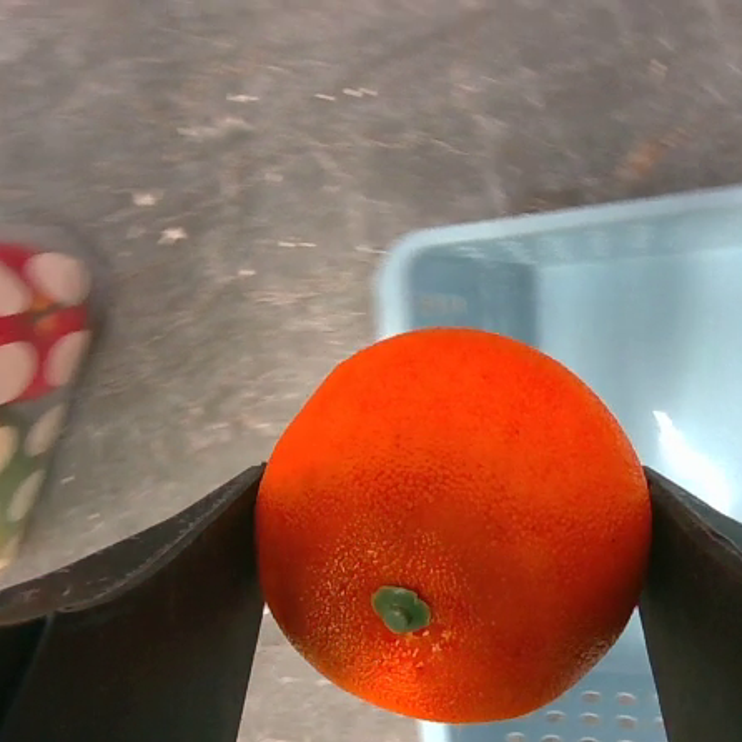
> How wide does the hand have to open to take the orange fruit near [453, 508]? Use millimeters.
69 mm
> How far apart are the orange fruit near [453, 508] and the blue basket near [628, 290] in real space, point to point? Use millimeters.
203 mm
